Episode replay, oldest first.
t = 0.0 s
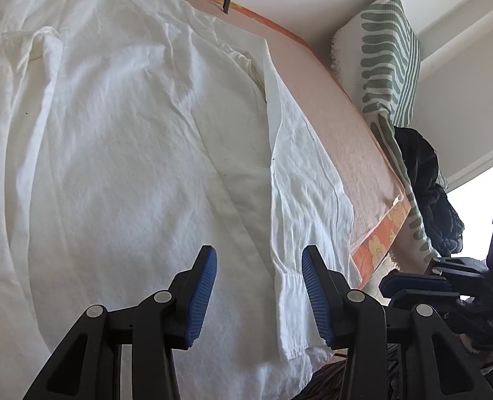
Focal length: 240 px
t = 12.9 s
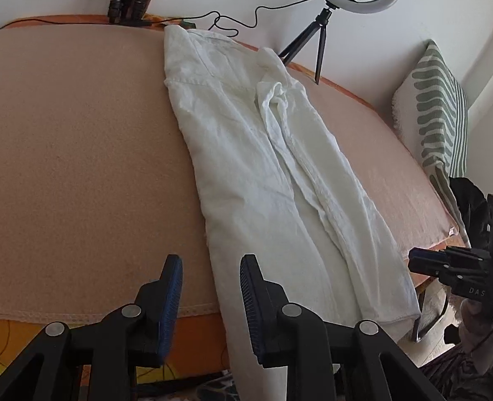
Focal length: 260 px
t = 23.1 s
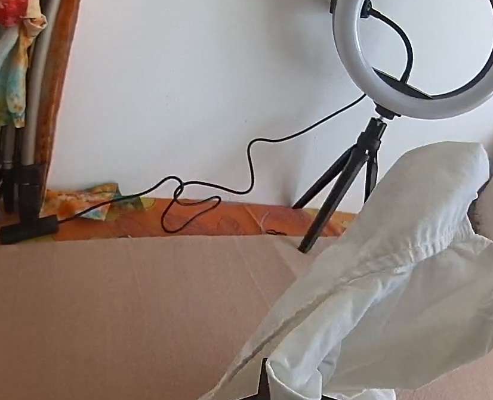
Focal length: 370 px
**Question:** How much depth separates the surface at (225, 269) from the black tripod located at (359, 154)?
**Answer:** 0.079 m

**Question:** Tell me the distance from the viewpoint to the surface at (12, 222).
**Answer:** 0.350 m

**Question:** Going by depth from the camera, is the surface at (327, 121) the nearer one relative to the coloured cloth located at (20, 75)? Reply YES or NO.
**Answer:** NO

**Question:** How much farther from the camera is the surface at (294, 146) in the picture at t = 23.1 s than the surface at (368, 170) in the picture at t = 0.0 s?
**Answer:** 0.135 m

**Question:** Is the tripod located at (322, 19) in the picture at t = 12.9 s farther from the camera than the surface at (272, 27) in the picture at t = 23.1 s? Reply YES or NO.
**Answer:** YES

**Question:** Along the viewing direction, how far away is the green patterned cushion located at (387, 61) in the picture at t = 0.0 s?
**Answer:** 0.559 m

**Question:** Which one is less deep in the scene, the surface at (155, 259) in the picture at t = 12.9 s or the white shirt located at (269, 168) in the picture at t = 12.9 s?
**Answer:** The surface at (155, 259) in the picture at t = 12.9 s

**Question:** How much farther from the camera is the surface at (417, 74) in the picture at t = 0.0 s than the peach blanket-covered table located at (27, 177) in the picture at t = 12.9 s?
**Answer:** 0.671 m

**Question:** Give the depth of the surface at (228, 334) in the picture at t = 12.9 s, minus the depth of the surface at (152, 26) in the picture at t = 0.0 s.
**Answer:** -0.051 m

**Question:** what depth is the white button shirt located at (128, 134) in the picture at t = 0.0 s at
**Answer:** 0.141 m

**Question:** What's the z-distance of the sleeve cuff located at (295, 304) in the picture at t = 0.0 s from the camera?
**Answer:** 0.159 m

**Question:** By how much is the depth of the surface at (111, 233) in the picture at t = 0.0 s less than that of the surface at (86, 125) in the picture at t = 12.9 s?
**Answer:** 0.080 m

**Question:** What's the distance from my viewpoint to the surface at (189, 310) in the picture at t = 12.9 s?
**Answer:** 0.145 m

